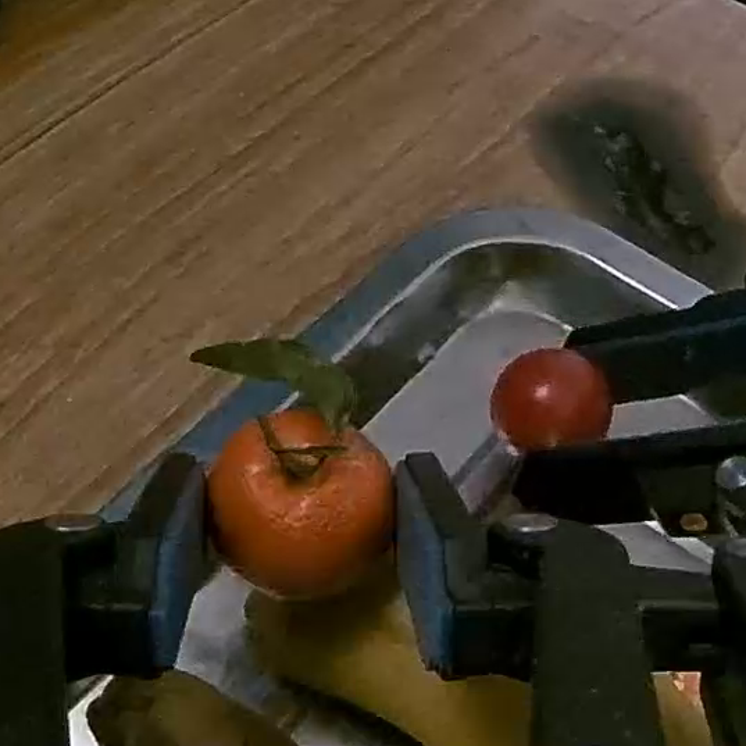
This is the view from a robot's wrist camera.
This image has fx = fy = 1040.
Q1. right or left: where does the metal tray at 485,286 have to go to get to the green leaf?
A1. Left.

Q2. The cherry tomato at 548,400 is where the green leaf has to end up. Which way does it move, left or right?
A2. Right.

Q3. Is the metal tray at 485,286 supposed to come closer to the camera or go farther from the camera to get to the green leaf?
A3. Closer.

